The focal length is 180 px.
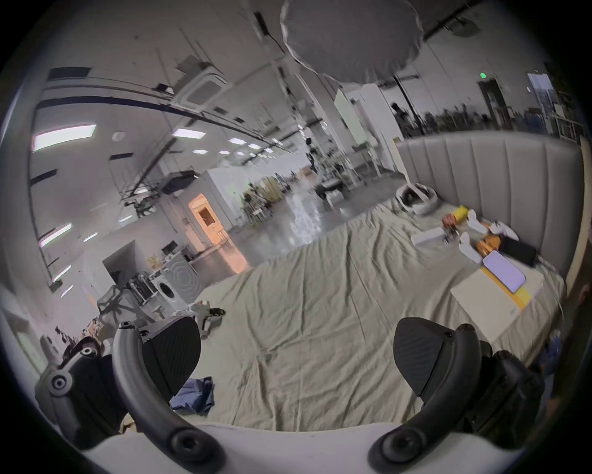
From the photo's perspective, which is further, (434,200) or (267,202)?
(267,202)

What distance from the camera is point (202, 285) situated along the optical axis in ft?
9.207

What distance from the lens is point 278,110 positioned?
6.460m

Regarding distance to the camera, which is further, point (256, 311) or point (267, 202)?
point (267, 202)

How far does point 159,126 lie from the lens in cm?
404.9

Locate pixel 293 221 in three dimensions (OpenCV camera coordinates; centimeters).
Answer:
(-6.6, -36.8, 409.3)

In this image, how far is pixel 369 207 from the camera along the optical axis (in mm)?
2500

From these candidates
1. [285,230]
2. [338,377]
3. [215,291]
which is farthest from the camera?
[285,230]

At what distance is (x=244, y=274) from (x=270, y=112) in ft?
25.977

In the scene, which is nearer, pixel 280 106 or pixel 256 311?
pixel 256 311

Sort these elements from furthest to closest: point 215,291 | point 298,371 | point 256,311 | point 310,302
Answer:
point 215,291 > point 256,311 > point 310,302 > point 298,371

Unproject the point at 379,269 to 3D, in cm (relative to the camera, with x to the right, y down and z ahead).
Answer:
(32.1, 12.5, 62.6)

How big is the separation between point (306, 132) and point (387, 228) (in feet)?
23.549

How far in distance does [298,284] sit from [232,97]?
7660 mm

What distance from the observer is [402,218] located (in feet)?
2.704

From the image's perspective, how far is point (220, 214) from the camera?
7.210 meters

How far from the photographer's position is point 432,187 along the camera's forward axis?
75.5 cm

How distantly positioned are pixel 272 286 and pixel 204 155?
8.251 meters

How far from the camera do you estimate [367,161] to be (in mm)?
4662

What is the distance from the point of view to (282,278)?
958mm

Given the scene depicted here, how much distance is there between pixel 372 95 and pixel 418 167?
7.693 ft

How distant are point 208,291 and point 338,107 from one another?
4.886 meters

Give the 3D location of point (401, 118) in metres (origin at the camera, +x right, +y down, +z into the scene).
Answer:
(2.845, -3.231, 3.474)
